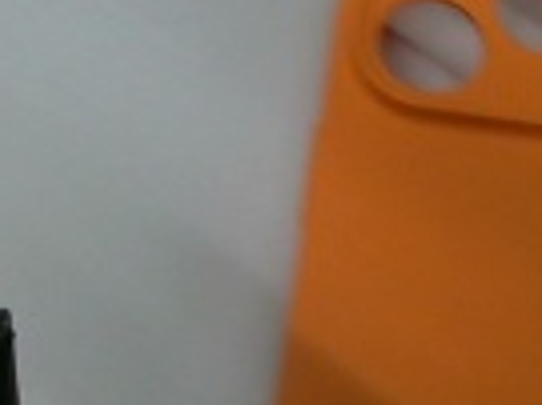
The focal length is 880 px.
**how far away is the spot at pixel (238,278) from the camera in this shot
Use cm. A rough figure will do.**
14 centimetres.

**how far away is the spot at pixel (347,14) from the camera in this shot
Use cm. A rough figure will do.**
15 centimetres.

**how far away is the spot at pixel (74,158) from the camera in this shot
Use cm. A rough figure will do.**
15 centimetres.

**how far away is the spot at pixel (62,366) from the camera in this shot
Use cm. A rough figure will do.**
14 centimetres.

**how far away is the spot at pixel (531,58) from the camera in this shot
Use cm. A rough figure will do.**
14 centimetres.

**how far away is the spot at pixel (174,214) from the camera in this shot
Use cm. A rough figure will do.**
15 centimetres.

